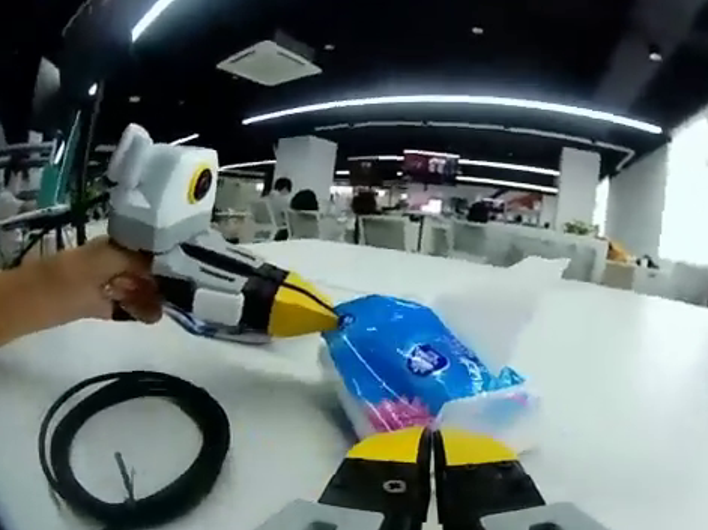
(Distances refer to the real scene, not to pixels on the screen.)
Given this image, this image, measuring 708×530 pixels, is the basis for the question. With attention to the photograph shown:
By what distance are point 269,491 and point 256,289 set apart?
4.69 inches

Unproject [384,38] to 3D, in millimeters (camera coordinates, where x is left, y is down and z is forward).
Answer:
(-185, -2663, 3065)

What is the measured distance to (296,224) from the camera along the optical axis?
3004 millimetres

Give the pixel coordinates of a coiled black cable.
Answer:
(134,448)

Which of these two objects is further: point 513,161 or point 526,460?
point 513,161

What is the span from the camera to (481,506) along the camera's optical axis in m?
0.054

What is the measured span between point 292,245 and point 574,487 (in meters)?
1.032

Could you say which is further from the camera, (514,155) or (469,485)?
(514,155)

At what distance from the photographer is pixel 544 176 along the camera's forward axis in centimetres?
454.8

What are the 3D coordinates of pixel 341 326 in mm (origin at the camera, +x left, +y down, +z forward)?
(8, 39, 204)

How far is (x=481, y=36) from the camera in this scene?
2674mm

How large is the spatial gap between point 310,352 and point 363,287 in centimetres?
27.1

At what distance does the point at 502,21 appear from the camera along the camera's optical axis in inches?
91.00

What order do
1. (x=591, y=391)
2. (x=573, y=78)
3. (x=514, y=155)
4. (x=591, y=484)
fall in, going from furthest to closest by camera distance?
(x=514, y=155) → (x=573, y=78) → (x=591, y=391) → (x=591, y=484)

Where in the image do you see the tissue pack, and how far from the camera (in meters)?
(420, 365), 0.158 meters

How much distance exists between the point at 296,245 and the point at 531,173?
4.952m

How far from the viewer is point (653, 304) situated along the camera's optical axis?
56.4 cm

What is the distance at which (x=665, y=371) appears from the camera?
0.733 feet

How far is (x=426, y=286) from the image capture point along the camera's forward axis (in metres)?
0.598
